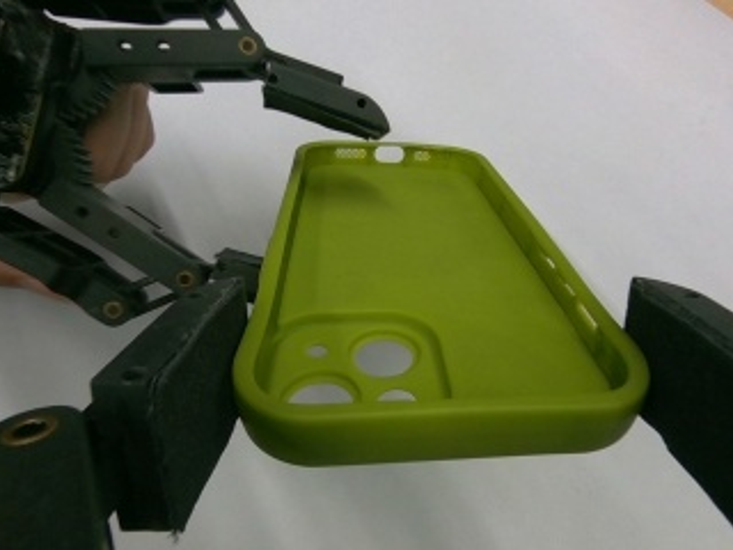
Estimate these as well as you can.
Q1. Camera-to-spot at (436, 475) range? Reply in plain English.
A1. In this image, the depth of the spot at (436, 475) is roughly 19.8 cm.

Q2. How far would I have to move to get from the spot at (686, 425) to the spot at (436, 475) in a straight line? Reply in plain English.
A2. The distance of the spot at (686, 425) from the spot at (436, 475) is about 13.9 cm.

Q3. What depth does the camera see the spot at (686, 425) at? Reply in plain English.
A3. In camera coordinates, the spot at (686, 425) has a depth of 7.4 cm.

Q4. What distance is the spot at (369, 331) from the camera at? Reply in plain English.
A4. The distance from the camera to the spot at (369, 331) comes out to 9.8 cm.

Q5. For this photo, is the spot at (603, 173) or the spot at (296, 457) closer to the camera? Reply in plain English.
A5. Comparing how far the spot at (603, 173) and the spot at (296, 457) are from the camera, the nearer is the spot at (296, 457).

